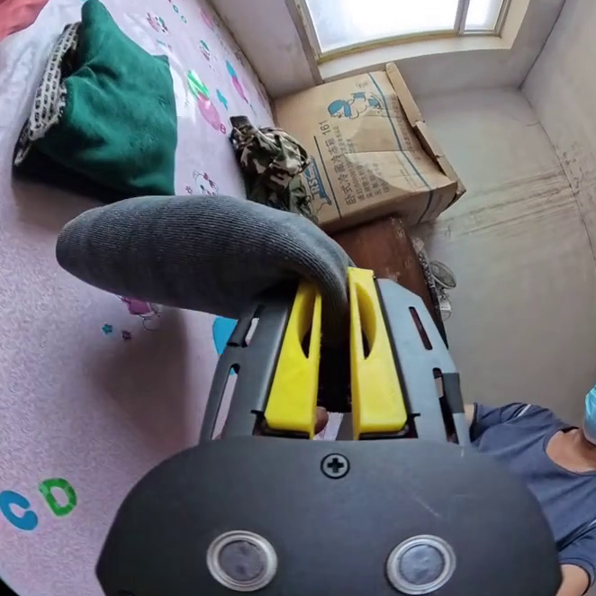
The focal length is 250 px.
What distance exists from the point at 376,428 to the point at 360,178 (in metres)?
1.62

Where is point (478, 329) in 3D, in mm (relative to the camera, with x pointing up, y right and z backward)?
(-308, 1548, -1837)

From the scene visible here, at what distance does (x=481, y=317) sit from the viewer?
1834 mm

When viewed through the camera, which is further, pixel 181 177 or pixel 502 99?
pixel 502 99

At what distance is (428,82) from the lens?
167.1 cm

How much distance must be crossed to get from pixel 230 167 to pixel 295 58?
145.1 centimetres

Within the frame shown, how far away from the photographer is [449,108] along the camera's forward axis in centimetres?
182.1

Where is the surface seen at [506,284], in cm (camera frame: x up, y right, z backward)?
(8.1, 184.9, -177.3)

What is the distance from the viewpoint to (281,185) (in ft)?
3.24

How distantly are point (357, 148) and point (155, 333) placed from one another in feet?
5.32

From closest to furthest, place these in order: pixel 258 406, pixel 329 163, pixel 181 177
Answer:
1. pixel 258 406
2. pixel 181 177
3. pixel 329 163

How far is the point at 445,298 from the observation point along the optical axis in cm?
149.6

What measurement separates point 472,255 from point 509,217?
1.875 ft

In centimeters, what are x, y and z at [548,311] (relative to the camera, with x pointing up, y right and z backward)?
(-19.3, 231.4, -162.1)

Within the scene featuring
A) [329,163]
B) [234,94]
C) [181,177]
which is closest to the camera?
[181,177]

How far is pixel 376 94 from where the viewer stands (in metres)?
1.45

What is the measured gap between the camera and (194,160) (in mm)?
621

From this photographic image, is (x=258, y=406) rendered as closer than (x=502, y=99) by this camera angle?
Yes

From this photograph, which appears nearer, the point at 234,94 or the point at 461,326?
the point at 234,94

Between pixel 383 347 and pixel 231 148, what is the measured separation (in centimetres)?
104.7

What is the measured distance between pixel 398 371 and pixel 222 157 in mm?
941

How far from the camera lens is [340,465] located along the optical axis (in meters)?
0.05

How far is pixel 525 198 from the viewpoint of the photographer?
167.9 centimetres
